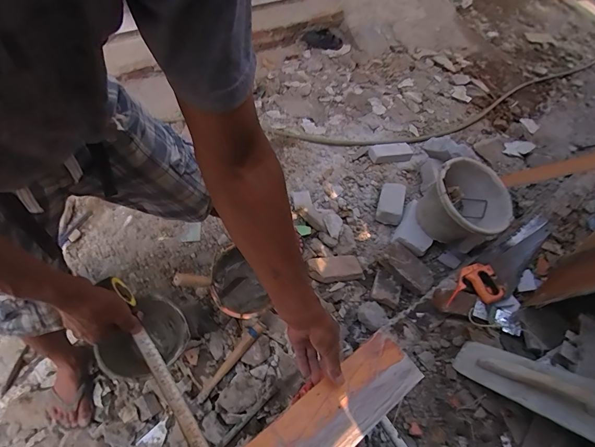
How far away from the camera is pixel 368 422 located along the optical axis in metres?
0.54

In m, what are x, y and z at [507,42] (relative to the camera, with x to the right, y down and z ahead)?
(1.276, -1.098, 2.067)

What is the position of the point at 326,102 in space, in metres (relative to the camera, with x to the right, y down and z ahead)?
(0.146, -0.608, 1.711)

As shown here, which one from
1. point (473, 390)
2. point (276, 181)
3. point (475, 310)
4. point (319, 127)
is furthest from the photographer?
point (319, 127)

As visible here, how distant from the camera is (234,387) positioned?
1055 mm

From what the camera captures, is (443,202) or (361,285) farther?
(361,285)

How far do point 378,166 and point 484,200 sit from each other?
44.5cm

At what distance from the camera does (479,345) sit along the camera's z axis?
1.07 meters

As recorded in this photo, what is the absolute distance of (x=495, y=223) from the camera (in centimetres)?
124.8

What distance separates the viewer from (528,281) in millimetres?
1213

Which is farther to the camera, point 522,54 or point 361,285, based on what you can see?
point 522,54

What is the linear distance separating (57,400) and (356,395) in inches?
38.09

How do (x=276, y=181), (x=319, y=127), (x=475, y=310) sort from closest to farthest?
1. (x=276, y=181)
2. (x=475, y=310)
3. (x=319, y=127)

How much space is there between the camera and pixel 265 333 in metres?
1.13

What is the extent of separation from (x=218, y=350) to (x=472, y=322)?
0.83 m

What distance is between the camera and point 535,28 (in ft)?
6.88

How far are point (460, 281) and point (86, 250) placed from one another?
1.36m

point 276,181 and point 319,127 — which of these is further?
point 319,127

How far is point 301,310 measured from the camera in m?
0.49

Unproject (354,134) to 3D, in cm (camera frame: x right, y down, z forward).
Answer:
(26.5, -41.7, 159.3)

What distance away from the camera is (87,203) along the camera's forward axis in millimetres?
1356

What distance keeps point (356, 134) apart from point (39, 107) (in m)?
1.43

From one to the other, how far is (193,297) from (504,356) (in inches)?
39.54
